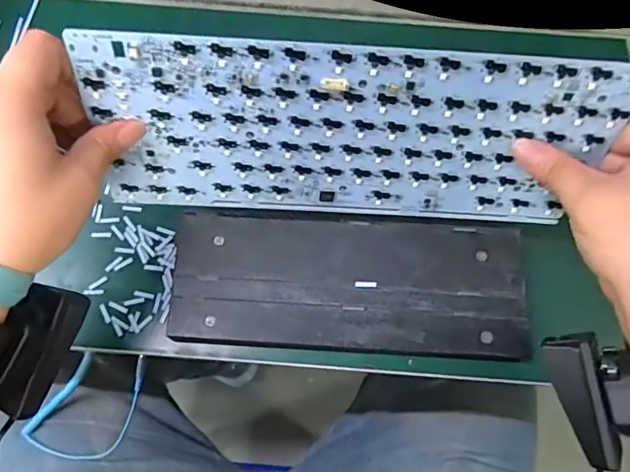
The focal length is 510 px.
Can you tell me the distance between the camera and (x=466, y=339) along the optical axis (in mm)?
357

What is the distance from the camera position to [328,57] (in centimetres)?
27.1

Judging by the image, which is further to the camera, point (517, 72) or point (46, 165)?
point (517, 72)

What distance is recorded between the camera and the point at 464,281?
36.9 cm

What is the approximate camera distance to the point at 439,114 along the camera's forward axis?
300 mm

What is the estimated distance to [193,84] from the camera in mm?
281

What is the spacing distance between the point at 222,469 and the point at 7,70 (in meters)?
0.40

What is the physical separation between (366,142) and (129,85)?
0.14 metres

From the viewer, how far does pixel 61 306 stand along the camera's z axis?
0.904 ft

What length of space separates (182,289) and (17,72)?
171 mm

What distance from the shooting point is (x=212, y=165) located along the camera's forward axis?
1.073 feet

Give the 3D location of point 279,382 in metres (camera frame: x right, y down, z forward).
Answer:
(-0.073, 0.296, 1.032)

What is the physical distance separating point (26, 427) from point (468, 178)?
453 millimetres

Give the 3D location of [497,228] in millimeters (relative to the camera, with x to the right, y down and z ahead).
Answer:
(134, -6, 384)

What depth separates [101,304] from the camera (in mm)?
359

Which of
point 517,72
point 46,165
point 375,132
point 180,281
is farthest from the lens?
point 180,281

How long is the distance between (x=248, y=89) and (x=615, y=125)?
0.699ft

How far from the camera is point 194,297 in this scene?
352 mm

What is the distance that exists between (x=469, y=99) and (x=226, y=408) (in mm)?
857

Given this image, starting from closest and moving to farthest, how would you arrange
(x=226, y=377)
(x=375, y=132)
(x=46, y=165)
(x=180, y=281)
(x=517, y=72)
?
(x=46, y=165)
(x=517, y=72)
(x=375, y=132)
(x=180, y=281)
(x=226, y=377)

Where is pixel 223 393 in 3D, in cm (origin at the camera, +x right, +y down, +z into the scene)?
(-18.0, 30.9, 100.0)

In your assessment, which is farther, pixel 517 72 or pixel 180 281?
pixel 180 281

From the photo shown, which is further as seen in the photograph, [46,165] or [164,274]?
[164,274]
